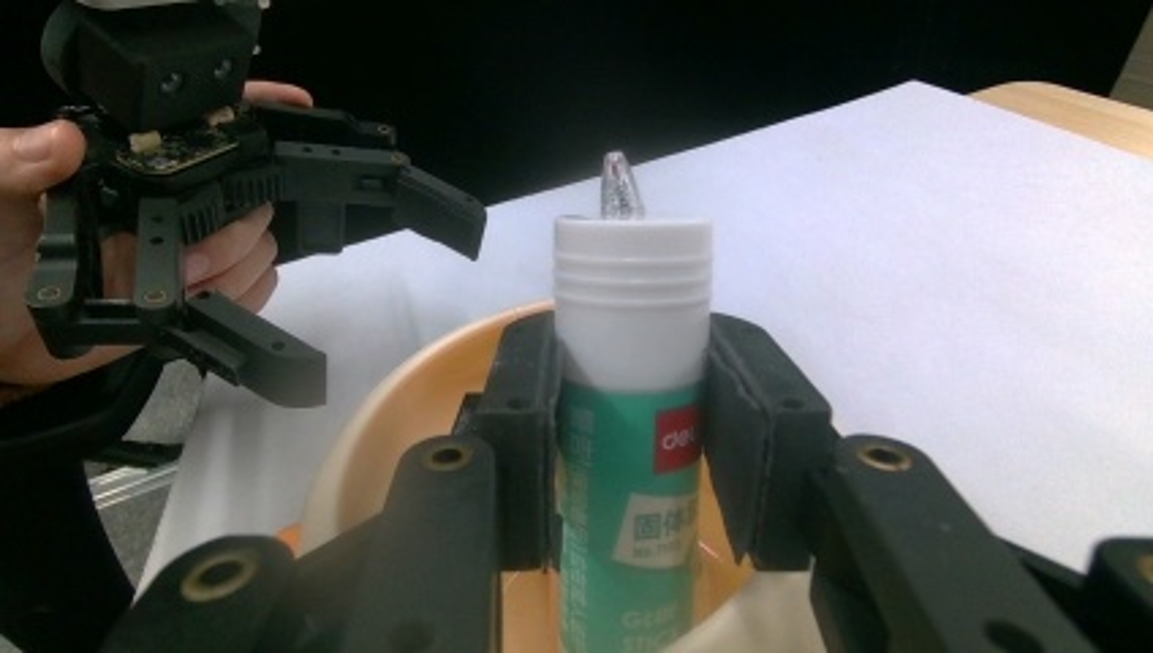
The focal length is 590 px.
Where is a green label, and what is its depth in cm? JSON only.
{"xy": [629, 439], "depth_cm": 8.9}
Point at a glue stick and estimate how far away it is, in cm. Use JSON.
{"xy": [634, 265], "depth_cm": 8.5}
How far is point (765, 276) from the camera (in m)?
0.29
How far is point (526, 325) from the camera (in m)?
0.10
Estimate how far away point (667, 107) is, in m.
0.75
